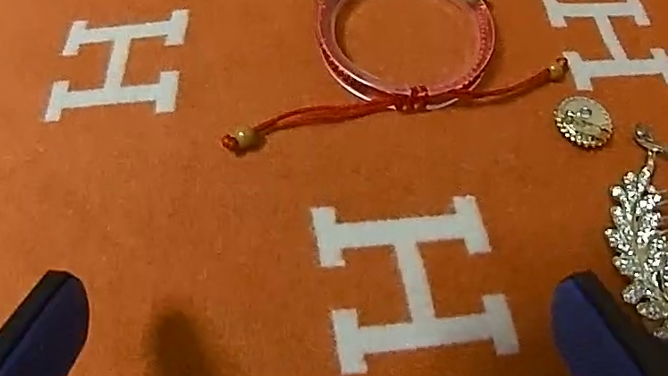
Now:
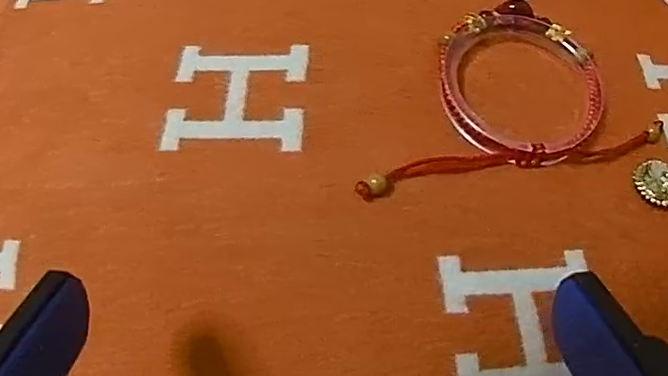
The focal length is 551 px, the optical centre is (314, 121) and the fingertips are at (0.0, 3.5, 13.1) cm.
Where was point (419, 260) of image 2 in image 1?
[290, 213]
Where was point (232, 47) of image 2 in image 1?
[117, 18]
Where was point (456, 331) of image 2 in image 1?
[332, 286]
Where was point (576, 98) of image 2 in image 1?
[466, 39]
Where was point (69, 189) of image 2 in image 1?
out of view
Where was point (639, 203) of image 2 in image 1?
[541, 145]
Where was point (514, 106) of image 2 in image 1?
[396, 51]
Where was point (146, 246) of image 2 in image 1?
[26, 214]
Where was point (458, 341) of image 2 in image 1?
[334, 296]
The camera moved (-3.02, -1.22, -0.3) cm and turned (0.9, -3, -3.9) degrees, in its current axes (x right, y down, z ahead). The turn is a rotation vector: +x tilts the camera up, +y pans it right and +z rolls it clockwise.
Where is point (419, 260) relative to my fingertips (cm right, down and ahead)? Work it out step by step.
Same point in image 1: (290, 213)
Lens distortion: small
Without the rotation = (290, 213) rotated by (-0.9, 3, 3.9) degrees = (312, 221)
Disparity in x = 312 - 419 = -107 px
Pixels from centre = 312 - 314 = -2 px
Depth = (focal length * move right - pixels from centre * move ahead) / disparity = (551 * (-3.02) - (-2) * (-0.3)) / (-107) = (-1664.02 - 0.6) / (-107) = -1664.62 / (-107) = 15.6 cm
Right of the camera ≈ 3.1 cm
Down from the camera ≈ 4.1 cm
From the fingertips = (right, down, depth) - fingertips = (3.1, 4.1, 15.6) - (0.0, 3.5, 13.1) = (3.1, 0.6, 2.5) cm
Between the fingers? no
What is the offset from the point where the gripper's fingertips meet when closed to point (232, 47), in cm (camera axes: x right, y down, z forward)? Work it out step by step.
Same point in image 1: (117, 18)
Lens distortion: too large to triangulate
Estimated depth ≈ 19.6 cm
Right of the camera = (x - centre x) * depth / focal length = (232 - 314) * 19.6 / 551 = -2.9 cm
Down from the camera = (y - centre y) * depth / focal length = (47 - 121) * 19.6 / 551 = -2.6 cm
From the fingertips = (right, down, depth) - fingertips = (-2.9, -2.6, 19.6) - (0.0, 3.5, 13.1) = (-2.9, -6.1, 6.5) cm
Between the fingers? no
